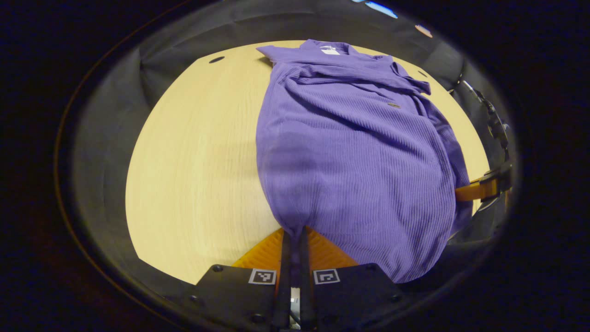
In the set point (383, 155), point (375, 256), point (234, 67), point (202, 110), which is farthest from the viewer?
point (234, 67)

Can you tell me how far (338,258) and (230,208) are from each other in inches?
5.33

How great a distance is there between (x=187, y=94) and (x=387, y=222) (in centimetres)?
51.5

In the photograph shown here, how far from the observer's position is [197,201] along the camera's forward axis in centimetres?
16.6

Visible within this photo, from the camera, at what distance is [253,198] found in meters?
0.165

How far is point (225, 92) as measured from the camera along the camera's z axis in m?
0.246

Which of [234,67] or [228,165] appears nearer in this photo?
[228,165]

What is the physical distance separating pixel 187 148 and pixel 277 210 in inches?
7.61

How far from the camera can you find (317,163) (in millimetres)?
161

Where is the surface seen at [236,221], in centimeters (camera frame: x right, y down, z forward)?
(-7.0, 7.1, 15.6)

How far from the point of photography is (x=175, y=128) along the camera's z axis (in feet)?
0.726

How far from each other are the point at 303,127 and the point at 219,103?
188 mm

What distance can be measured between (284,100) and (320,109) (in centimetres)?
5.7

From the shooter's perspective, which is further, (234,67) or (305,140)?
(234,67)

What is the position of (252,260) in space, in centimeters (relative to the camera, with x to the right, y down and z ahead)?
(-3.1, 7.6, 8.5)

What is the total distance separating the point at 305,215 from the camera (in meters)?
0.142

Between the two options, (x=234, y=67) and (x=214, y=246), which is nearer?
(x=214, y=246)

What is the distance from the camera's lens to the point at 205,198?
16.7cm

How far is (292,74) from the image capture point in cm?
20.7

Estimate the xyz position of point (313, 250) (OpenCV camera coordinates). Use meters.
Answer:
(0.014, 0.073, 0.099)

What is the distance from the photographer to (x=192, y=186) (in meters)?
0.174

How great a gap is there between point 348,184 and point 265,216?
0.100 m

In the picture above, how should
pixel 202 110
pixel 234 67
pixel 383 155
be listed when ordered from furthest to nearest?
pixel 234 67 → pixel 202 110 → pixel 383 155
